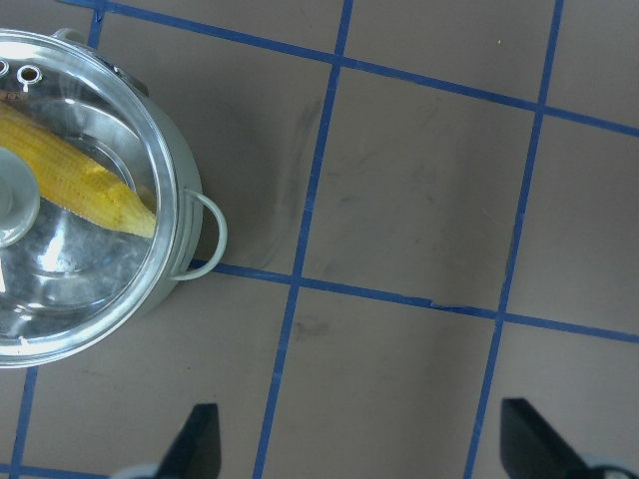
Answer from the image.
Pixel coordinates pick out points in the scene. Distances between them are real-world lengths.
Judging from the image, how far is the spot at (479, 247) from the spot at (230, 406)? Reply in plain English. The distance of the spot at (479, 247) from the spot at (230, 406) is about 0.324 m.
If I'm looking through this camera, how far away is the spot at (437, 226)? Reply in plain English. Measured from the camera, the spot at (437, 226) is 0.513 m away.
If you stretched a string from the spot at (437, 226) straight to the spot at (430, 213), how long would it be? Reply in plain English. Measured in 3D, the distance from the spot at (437, 226) to the spot at (430, 213) is 0.017 m.
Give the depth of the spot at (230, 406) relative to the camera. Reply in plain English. The spot at (230, 406) lies at roughly 0.491 m from the camera.
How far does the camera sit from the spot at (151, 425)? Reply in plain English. From the viewpoint of this photo, the spot at (151, 425) is 0.481 m away.
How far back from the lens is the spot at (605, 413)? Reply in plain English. The spot at (605, 413) has a depth from the camera of 0.550 m.
